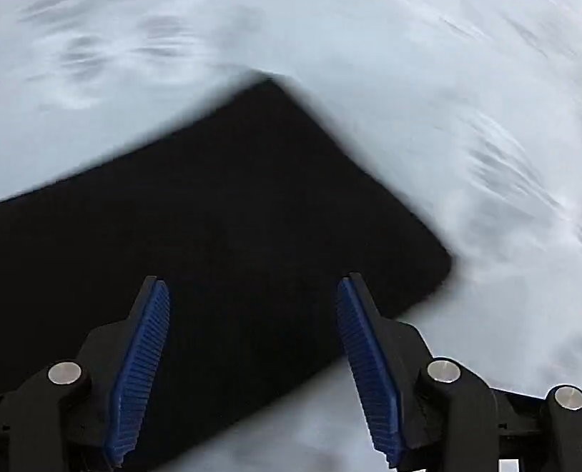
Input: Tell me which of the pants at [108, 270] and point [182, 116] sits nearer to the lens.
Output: the pants at [108, 270]
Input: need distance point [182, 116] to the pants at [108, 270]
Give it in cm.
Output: 9.1 cm
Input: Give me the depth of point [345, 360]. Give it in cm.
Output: 16.3 cm
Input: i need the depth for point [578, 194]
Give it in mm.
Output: 195 mm
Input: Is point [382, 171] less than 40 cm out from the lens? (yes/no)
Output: yes
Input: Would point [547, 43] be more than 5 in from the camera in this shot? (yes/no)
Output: yes
